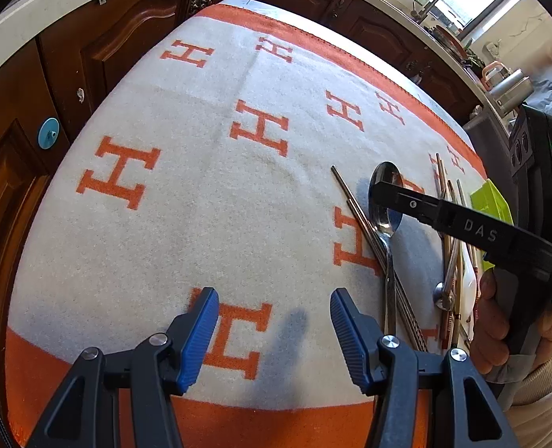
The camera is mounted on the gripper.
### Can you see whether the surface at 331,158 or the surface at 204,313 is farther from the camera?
The farther one is the surface at 331,158.

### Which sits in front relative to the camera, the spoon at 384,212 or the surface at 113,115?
The closer one is the surface at 113,115.

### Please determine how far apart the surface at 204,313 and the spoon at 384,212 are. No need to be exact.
The distance is about 158 millimetres.

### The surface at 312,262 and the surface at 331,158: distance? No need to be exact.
Best guess: 94 millimetres.

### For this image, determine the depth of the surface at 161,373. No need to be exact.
About 61 millimetres.

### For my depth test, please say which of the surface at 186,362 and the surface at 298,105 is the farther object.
That would be the surface at 298,105.

